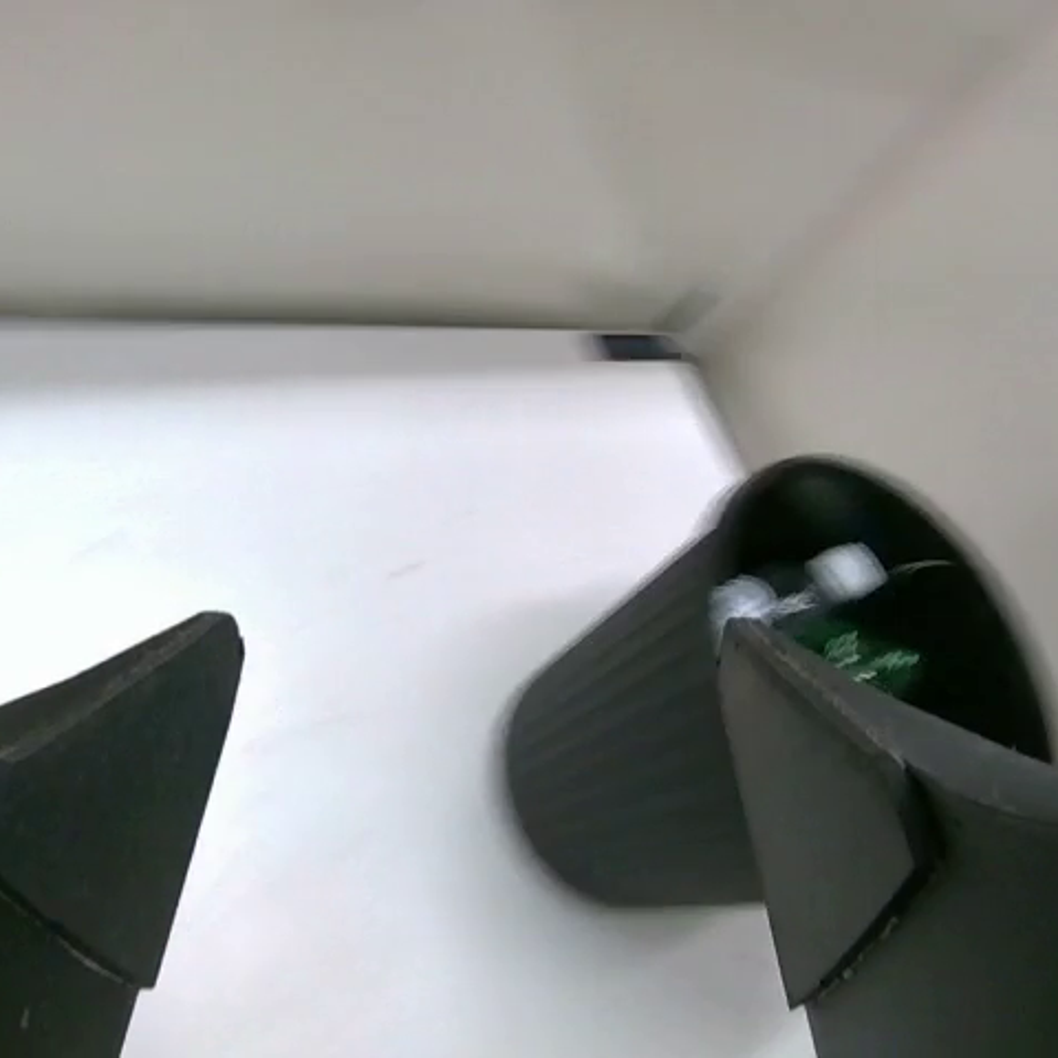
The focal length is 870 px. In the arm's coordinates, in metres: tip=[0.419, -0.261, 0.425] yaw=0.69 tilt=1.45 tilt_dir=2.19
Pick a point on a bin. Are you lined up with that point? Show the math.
Bin: at (646, 728)
Going straight down, the gripper lands at: (119, 916)
Gap right in the picture: about 0.215 m
Gap up in the picture: about 0.086 m
Picture right, in the arm's axes = (cos(yaw), sin(yaw)) = (cos(0.69), sin(0.69)) = (0.771, 0.637)
Picture up, in the arm's axes = (-sin(yaw), cos(yaw)) = (-0.637, 0.771)
Move = gap right * picture right + gap up * picture up = 0.215 * (0.771, 0.637) + 0.086 * (-0.637, 0.771) = (0.111, 0.203) m
Goal = tip + move = (0.419, -0.261) + (0.111, 0.203) = (0.530, -0.058) m
Length of the move = sqrt(0.111^2 + 0.203^2) = 0.231 m
Lined up (within 0.02 m)? 0.231 >= 0.02, so no
